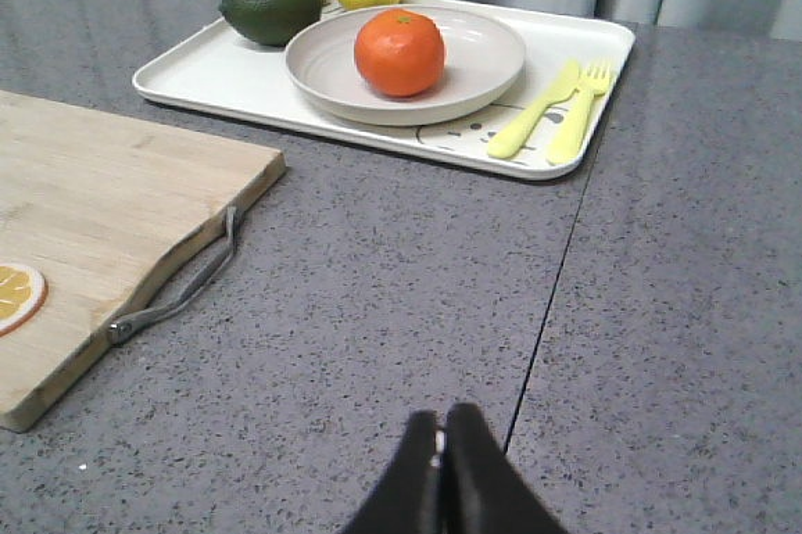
The 3D distance between the off-white plate at column 480, row 74 and the white tray at column 208, row 79 comes to 23.3 centimeters.
The width across the orange works out to 6.9 centimeters.
Along the camera's viewing axis, the off-white plate is 59.0 centimeters out.
The distance between the camera and the white tray comes out to 58.8 centimeters.
